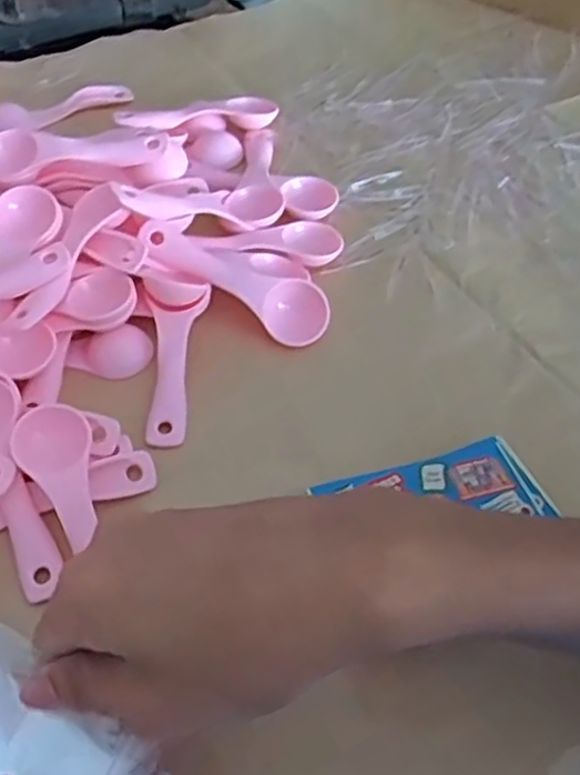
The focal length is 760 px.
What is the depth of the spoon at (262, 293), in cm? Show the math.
Opposite edges: (151, 221), (324, 334)
Physical size across the line of sight: about 11.4 cm
Size in the image = sqrt((324 - 151)^2 + (334 - 221)^2) = 207 px
Depth = focal length * physical size / size in the image = 760 * 11.4 / 207 = 41.9 cm
